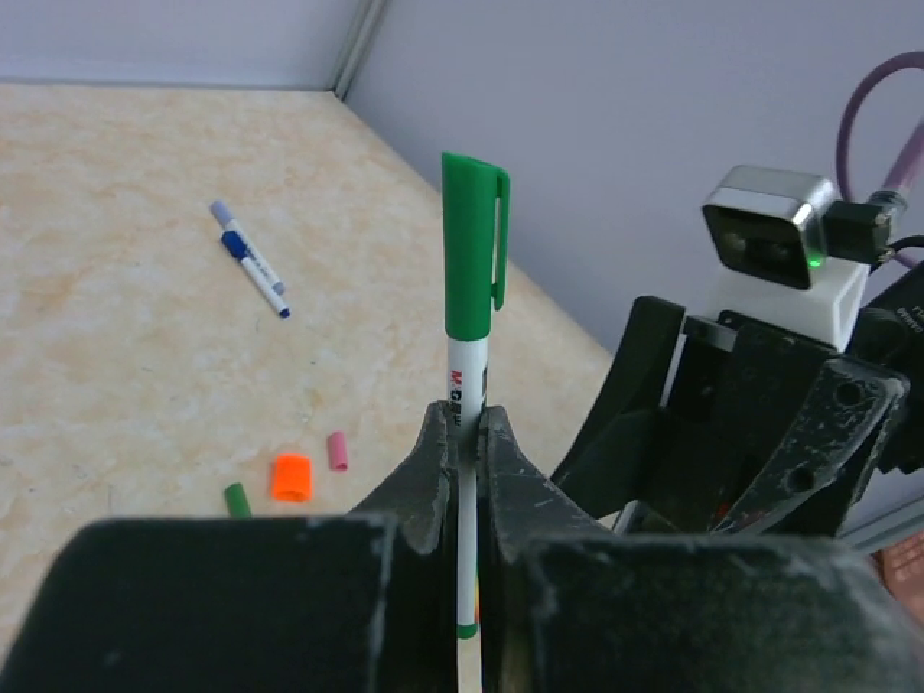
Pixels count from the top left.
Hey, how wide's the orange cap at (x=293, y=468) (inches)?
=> Probably around 1.0 in.
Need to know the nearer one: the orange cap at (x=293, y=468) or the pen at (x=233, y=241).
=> the orange cap
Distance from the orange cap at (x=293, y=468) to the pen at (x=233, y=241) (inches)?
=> I'd say 9.6 in.
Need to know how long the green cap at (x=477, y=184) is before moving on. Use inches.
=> Estimated 1.6 in.
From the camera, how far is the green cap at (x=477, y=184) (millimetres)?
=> The camera is 114 mm from the green cap at (x=477, y=184).
